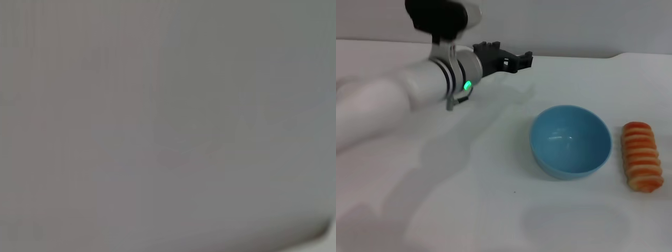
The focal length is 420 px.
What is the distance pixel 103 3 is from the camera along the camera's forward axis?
0.863 feet

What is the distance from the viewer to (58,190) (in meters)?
0.31

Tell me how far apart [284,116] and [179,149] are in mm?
103

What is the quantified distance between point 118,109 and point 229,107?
0.309ft

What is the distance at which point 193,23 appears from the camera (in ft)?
0.96

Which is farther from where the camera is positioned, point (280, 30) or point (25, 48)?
point (280, 30)

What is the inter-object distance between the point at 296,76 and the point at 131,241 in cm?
19.8

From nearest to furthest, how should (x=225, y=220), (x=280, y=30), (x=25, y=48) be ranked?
(x=25, y=48) < (x=280, y=30) < (x=225, y=220)

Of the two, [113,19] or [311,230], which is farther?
[311,230]

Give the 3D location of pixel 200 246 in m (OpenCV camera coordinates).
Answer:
(0.031, 0.116, 0.409)

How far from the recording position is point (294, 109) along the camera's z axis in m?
0.37

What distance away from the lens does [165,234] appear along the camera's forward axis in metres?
0.38

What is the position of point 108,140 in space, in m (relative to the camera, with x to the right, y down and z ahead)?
(-0.043, 0.010, 0.305)

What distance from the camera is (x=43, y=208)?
311 mm

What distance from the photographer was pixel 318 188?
44.8cm

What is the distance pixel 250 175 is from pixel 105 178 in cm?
14.1

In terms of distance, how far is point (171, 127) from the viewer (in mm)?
324

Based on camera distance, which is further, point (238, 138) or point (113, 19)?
point (238, 138)

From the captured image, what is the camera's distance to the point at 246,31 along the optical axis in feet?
1.03

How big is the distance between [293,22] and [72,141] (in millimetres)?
190

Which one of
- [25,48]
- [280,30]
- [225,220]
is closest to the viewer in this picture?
[25,48]

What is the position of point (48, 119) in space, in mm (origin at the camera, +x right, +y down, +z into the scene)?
(-78, -4, 280)

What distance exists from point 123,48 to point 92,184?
106mm
